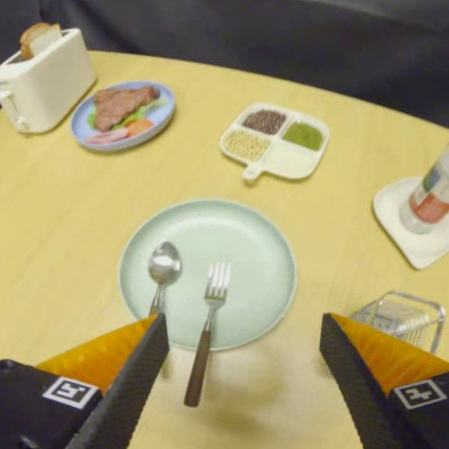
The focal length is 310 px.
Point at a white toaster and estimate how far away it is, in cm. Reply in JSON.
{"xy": [43, 80], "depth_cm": 40.9}
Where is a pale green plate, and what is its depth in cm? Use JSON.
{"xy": [249, 254], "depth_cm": 35.7}
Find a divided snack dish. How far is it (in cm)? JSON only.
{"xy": [276, 140], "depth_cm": 49.5}
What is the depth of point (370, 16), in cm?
54.9
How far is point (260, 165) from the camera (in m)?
0.450
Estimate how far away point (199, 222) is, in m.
0.381
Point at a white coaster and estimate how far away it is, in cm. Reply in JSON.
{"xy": [419, 227], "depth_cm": 38.1}
